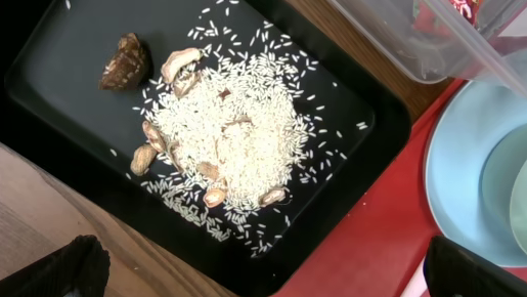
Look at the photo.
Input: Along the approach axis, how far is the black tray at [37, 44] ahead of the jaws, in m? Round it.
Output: 0.18 metres
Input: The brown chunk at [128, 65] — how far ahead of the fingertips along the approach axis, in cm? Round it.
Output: 15 centimetres
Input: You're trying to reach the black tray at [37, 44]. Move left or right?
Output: Left
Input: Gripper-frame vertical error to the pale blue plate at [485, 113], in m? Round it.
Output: Down: 0.03 metres
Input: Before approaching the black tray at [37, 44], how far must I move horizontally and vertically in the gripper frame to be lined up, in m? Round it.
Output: Left: 0.17 metres and up: 0.03 metres
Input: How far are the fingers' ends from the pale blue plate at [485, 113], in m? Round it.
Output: 0.26 metres
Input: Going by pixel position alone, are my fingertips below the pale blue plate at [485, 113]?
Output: Yes
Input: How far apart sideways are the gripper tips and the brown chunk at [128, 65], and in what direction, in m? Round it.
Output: Left: 0.09 metres
